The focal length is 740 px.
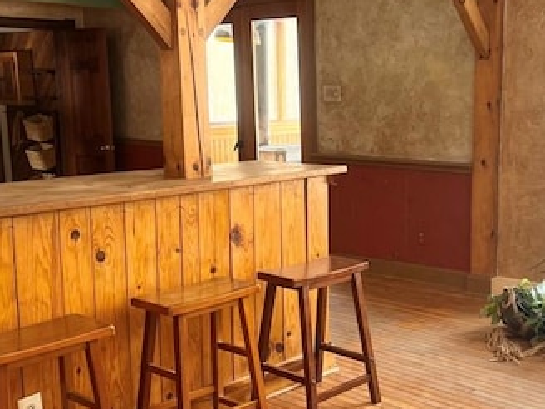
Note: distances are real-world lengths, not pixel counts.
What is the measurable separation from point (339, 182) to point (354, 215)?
1.02ft

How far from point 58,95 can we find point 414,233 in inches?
170

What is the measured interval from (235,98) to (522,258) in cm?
351

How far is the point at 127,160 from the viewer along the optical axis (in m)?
8.28

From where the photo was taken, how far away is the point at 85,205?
2.79 metres

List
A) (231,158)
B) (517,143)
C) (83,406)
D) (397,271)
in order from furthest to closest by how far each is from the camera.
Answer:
(231,158) → (397,271) → (517,143) → (83,406)

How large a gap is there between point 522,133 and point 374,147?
1301mm

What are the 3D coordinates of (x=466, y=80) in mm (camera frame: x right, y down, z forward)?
(1348, -864, 5071)

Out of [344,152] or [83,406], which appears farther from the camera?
[344,152]

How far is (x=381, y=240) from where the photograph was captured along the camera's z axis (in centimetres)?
577

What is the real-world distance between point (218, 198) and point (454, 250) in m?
2.57

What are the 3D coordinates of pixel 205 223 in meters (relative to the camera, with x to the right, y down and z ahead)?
(-0.28, 0.08, 3.21)

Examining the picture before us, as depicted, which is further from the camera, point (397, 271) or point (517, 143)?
point (397, 271)

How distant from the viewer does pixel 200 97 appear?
331 centimetres

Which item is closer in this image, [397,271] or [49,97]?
[397,271]

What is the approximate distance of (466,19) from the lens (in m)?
4.67

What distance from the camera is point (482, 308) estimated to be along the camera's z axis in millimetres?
4779

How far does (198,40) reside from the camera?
3263 mm

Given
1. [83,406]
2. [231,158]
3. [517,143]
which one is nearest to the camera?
[83,406]

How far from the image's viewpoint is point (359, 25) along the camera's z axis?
225 inches

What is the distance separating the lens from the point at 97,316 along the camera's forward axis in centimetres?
290

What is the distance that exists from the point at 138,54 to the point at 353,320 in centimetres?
440

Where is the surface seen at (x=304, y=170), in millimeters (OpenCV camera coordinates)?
(160, -164, 3596)
